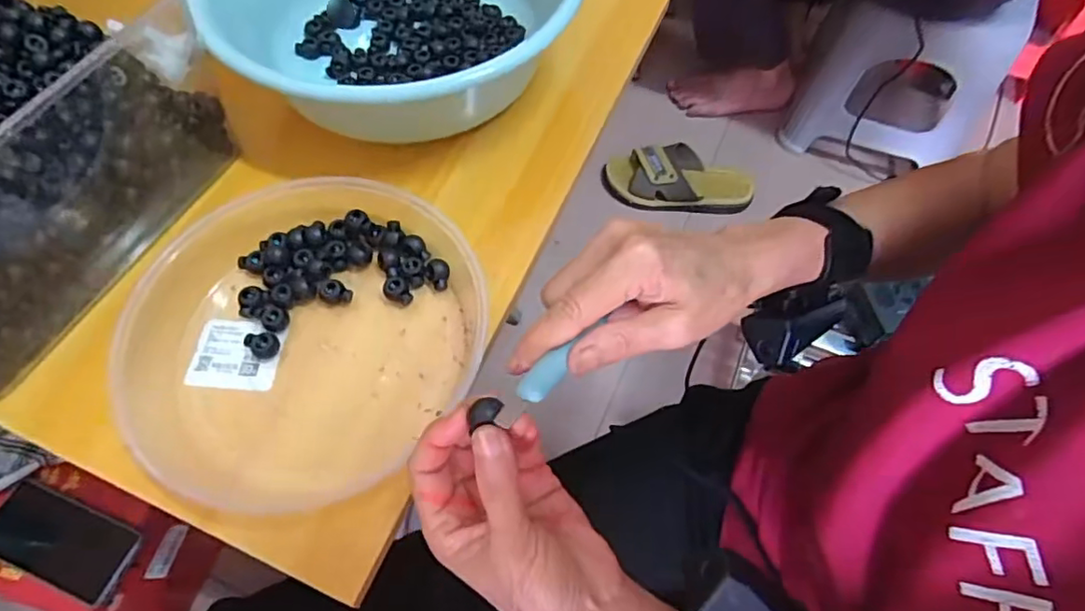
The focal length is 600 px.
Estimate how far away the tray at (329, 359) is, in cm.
40.3
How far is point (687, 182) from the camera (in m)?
1.064
